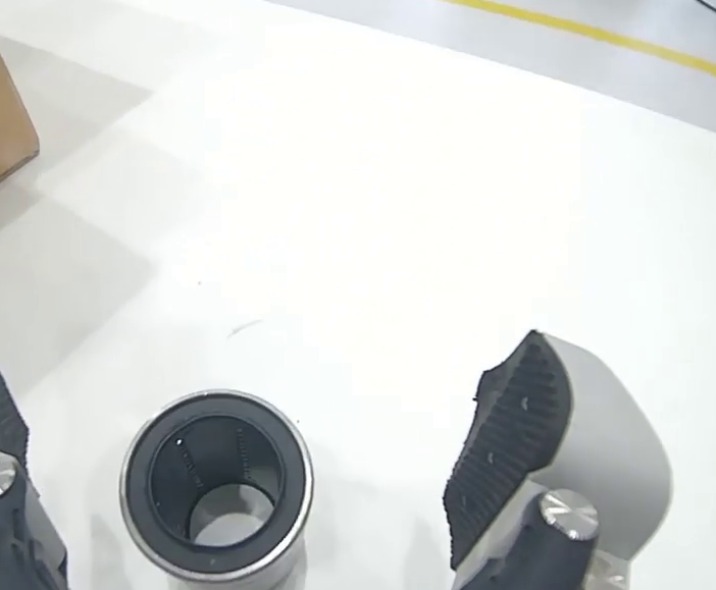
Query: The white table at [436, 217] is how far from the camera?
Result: It's roughly 29.1 centimetres from the lens.
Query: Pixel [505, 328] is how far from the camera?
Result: It's roughly 25.0 centimetres from the lens.
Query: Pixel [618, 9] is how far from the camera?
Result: It's roughly 211.2 centimetres from the lens.
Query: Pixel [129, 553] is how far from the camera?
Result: It's roughly 16.6 centimetres from the lens.
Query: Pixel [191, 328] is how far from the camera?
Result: It's roughly 22.8 centimetres from the lens.
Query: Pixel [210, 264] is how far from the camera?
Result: It's roughly 25.3 centimetres from the lens.
